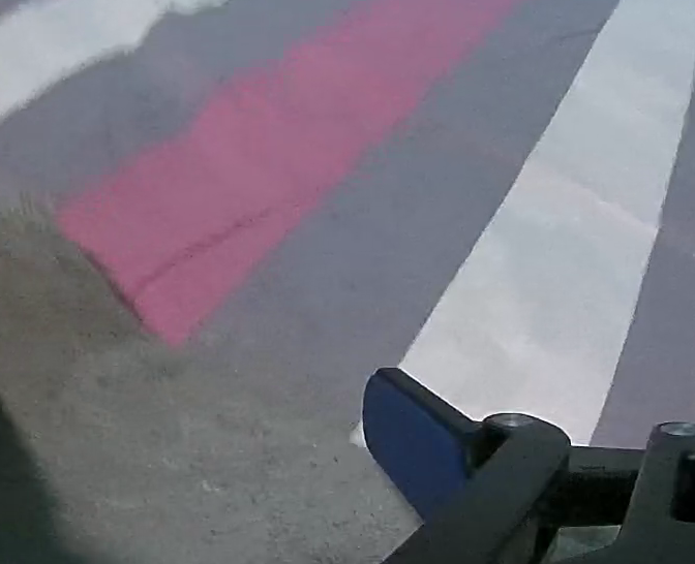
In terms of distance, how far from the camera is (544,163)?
0.254 metres

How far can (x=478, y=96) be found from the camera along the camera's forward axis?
274 mm

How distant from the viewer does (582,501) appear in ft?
0.291

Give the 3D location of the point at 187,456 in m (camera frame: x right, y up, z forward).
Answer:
(-0.031, -0.036, 0.151)

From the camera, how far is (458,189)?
0.762ft

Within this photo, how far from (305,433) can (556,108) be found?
0.177 m

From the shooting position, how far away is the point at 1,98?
21.4 centimetres

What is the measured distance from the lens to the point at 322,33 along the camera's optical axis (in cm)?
28.4

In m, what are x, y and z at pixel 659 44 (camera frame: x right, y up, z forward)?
(0.164, 0.112, 0.356)

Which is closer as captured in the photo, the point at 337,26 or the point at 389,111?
the point at 389,111

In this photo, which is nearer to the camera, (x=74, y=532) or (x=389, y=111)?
(x=74, y=532)

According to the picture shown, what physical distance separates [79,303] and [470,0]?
0.246 meters

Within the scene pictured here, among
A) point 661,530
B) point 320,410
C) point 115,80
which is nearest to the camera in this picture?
point 661,530

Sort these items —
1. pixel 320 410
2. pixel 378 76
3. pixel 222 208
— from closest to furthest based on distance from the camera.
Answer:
pixel 320 410
pixel 222 208
pixel 378 76

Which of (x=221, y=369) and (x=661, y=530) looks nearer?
(x=661, y=530)

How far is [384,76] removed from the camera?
27.0 cm

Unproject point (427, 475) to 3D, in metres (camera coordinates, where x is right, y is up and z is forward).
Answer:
(0.013, -0.029, 0.113)

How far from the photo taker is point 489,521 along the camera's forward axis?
0.077 m

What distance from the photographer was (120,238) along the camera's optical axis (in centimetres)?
18.7

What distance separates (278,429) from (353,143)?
10.8cm

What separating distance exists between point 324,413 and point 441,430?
6.0 centimetres

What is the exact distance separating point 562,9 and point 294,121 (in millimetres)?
192

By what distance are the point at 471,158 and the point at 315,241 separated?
0.232ft
